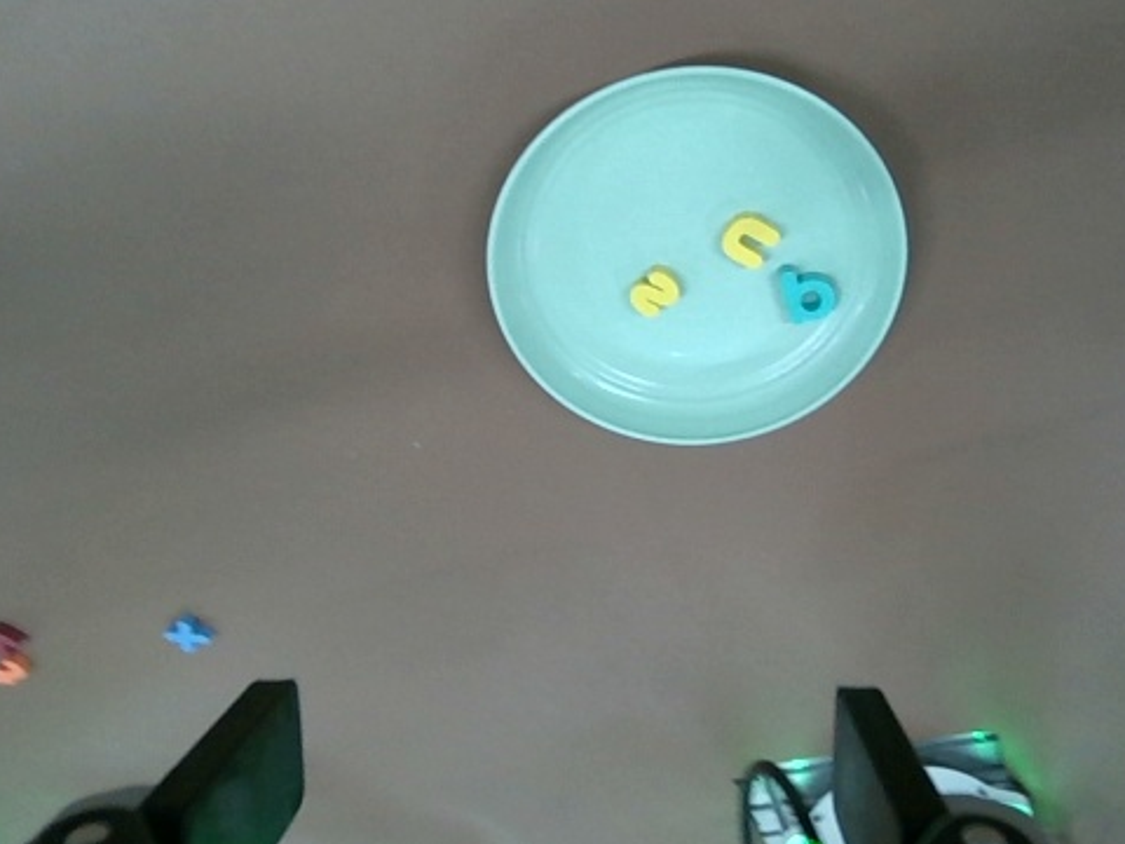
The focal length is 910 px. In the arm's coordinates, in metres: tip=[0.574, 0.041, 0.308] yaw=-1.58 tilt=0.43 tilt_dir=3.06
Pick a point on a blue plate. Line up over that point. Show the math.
Blue plate: pixel (633, 184)
Spot straight below the gripper: (626, 164)
Error right in the image ≈ 0.003 m
Error up in the image ≈ -0.010 m
Image right, in the arm's axes = (cos(yaw), sin(yaw)) = (cos(-1.58), sin(-1.58)) = (-0.009, -1.000)
Image up, in the arm's axes = (-sin(yaw), cos(yaw)) = (1.000, -0.009)
Move = error right × image right + error up × image up = 0.003 × (-0.009, -1.000) + (-0.010) × (1.000, -0.009) = (-0.010, -0.003) m
Goal = tip + move = (0.574, 0.041) + (-0.010, -0.003) = (0.564, 0.038) m
Length of the move = √((-0.010)² + (-0.003)²) = 0.010 m
Lined up before the move (within 0.02 m)? 0.010 < 0.02, so yes
